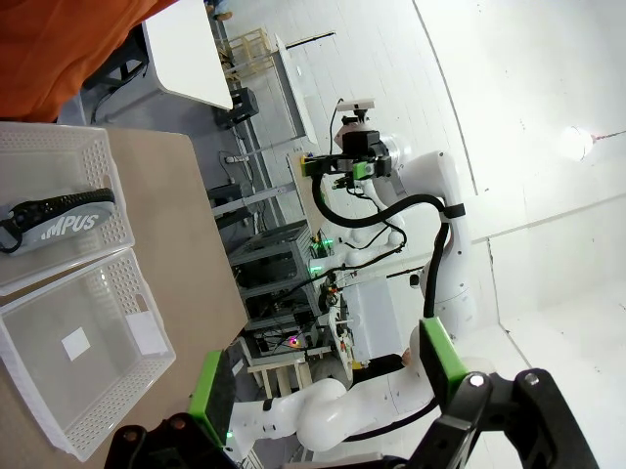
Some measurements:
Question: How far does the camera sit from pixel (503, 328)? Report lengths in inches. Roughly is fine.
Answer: Approx. 171 in

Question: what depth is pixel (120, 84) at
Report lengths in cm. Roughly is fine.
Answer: Approx. 175 cm

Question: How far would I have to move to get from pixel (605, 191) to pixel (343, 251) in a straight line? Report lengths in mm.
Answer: Approx. 3800 mm

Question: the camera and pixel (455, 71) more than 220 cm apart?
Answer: Yes

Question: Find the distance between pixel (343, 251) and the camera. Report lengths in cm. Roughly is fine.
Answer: Approx. 315 cm

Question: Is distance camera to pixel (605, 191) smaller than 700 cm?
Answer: Yes

